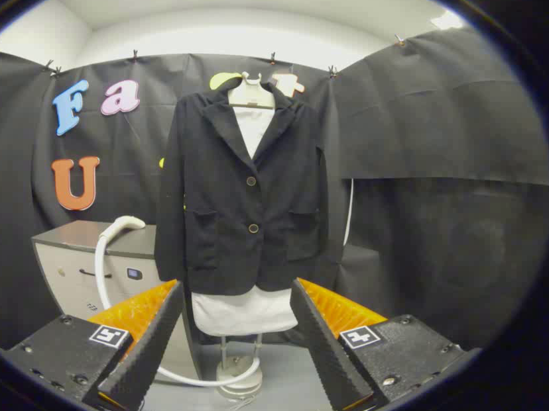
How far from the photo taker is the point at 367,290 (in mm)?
918

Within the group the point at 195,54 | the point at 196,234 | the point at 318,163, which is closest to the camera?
the point at 196,234

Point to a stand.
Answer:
(241, 376)

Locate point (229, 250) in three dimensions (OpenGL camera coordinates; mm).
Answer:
(-100, -119, -472)

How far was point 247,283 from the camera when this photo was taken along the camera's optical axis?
47.5 cm

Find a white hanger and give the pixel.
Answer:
[251, 94]

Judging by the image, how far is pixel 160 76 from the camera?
0.779 m

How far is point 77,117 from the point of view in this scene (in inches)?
24.84

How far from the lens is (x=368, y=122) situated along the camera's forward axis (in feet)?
2.857

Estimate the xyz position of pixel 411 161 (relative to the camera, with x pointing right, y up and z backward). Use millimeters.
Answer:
(539, 183, -682)

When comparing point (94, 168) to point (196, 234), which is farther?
point (94, 168)

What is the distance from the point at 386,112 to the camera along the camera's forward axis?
2.473 ft

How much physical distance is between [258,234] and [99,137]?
938 mm

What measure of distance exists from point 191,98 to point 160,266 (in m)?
0.505

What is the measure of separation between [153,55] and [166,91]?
1.103 feet

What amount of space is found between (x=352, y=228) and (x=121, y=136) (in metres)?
1.282

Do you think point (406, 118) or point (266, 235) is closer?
point (266, 235)

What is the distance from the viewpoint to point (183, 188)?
0.459m

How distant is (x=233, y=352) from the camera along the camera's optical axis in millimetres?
771

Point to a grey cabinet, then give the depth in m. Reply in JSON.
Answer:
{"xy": [69, 270], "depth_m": 0.381}

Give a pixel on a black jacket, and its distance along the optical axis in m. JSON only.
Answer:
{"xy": [242, 190], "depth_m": 0.496}
